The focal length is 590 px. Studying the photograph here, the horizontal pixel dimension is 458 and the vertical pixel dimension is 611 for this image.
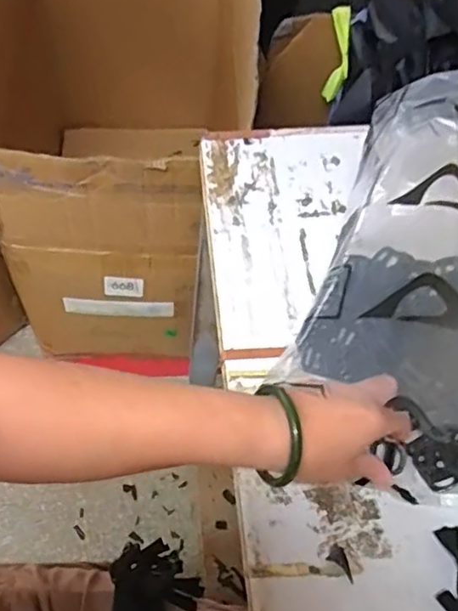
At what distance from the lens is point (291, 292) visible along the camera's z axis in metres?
0.58

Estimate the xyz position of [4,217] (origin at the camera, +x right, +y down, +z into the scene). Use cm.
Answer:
(-36.8, -13.9, 96.2)

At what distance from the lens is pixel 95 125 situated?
1.66 meters

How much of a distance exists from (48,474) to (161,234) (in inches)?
25.83

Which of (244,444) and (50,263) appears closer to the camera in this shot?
(244,444)

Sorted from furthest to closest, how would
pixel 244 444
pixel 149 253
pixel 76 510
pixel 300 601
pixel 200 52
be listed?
1. pixel 200 52
2. pixel 76 510
3. pixel 149 253
4. pixel 300 601
5. pixel 244 444

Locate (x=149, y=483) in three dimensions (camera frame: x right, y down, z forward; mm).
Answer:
(-167, 371, 1177)

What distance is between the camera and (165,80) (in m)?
1.59

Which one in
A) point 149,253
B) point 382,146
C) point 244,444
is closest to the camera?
point 244,444

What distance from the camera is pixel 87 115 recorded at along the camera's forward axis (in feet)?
5.39

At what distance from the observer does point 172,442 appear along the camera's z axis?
370 millimetres

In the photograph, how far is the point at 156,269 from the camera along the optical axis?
1047 mm

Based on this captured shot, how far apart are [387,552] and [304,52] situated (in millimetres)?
855

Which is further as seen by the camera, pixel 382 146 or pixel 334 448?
pixel 382 146

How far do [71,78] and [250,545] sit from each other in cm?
139.7

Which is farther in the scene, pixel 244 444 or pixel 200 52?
pixel 200 52

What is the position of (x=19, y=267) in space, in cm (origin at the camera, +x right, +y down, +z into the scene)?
(-38.1, -6.5, 105.4)

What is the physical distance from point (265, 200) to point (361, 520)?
33.0 cm

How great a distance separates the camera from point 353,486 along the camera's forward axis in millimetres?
474

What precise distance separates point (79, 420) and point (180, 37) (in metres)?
1.33

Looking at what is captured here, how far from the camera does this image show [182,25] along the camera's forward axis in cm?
146.7

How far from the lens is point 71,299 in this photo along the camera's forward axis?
111.6cm

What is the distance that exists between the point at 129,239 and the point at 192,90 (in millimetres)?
764
